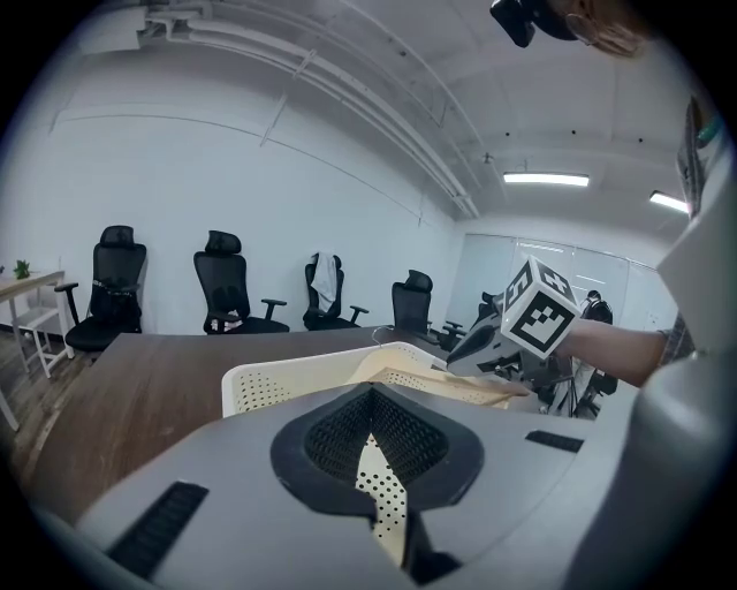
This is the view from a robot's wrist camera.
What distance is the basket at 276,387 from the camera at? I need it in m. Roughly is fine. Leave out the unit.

0.2

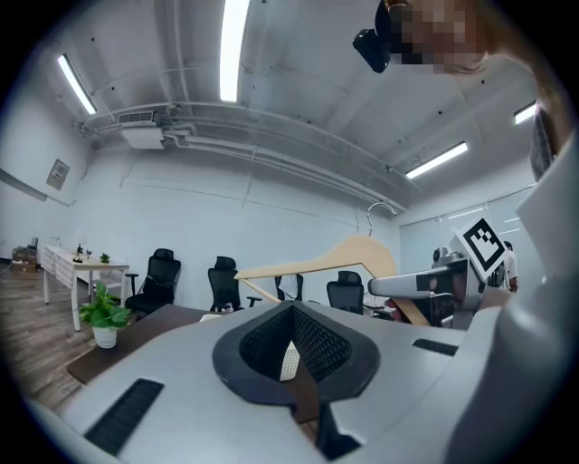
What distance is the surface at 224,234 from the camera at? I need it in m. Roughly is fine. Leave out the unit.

2.1

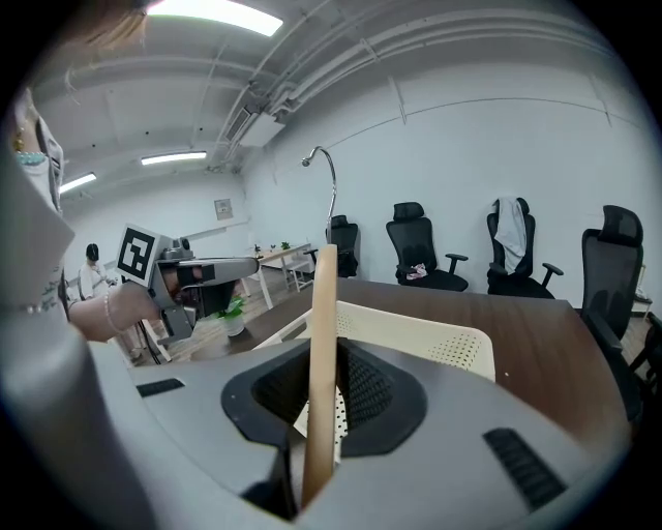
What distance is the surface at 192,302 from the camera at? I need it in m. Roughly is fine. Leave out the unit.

0.2

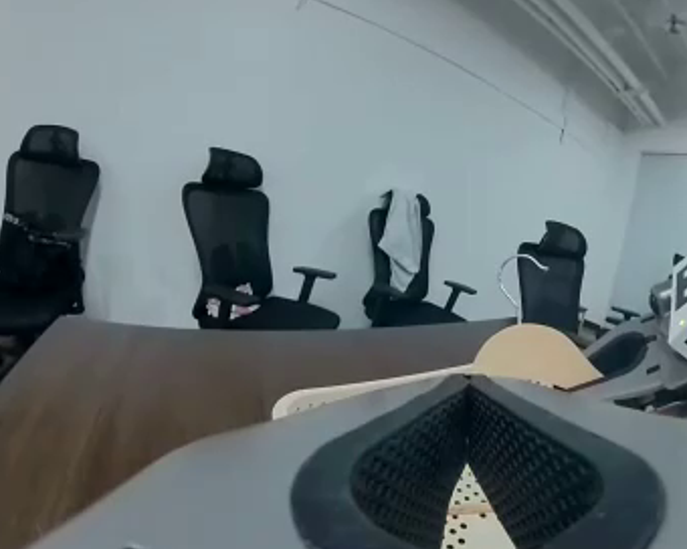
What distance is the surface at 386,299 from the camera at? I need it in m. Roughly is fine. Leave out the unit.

1.7

